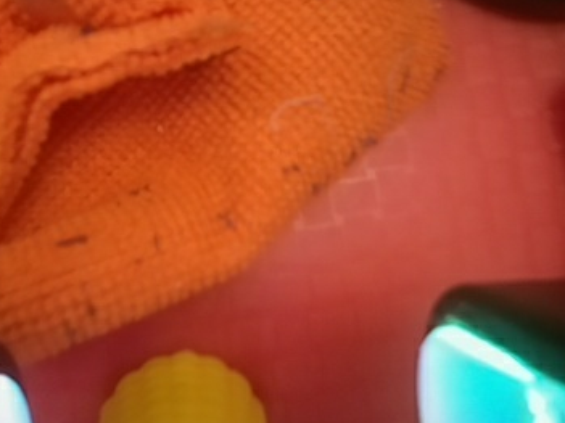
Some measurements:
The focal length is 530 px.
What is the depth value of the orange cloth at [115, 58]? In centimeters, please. about 6.8 cm
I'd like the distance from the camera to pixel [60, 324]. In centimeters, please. about 7.4 cm
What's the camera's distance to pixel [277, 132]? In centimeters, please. about 8.6 cm
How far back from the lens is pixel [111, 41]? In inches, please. about 2.7 in
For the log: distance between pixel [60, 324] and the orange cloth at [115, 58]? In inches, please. about 1.5 in
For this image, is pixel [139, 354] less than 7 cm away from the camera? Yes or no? no
